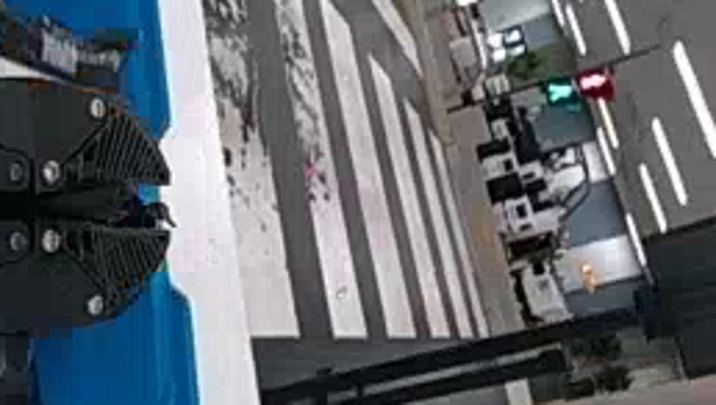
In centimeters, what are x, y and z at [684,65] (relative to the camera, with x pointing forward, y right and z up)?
(596.0, 324.8, 137.1)

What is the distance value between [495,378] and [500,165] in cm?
725.6

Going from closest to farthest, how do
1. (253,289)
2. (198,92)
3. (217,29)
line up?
(198,92), (253,289), (217,29)

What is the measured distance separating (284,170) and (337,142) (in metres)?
0.781

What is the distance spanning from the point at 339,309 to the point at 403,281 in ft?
3.607

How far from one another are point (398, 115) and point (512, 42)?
15.390 feet

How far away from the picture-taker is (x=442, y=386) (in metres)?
2.188

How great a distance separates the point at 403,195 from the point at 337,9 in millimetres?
1382

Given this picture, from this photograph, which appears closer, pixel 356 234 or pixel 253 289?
pixel 253 289

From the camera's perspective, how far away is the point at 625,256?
10726mm

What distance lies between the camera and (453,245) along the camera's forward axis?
18.847 ft

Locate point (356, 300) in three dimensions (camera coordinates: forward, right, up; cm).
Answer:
(288.9, -0.6, -47.1)

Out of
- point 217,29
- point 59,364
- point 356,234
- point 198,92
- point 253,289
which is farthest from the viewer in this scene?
point 356,234

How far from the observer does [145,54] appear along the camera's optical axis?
0.310 metres

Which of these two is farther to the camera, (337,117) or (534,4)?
(534,4)

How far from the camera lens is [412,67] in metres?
6.405

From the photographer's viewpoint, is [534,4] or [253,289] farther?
[534,4]

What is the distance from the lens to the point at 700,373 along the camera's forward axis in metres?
1.368

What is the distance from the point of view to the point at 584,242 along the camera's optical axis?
10863 mm

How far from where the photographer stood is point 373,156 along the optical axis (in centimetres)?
388.5

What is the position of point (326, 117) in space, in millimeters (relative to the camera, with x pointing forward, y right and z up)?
(3231, -170, 454)

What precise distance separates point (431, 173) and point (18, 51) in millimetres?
5511

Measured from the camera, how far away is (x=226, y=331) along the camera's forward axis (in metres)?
0.431
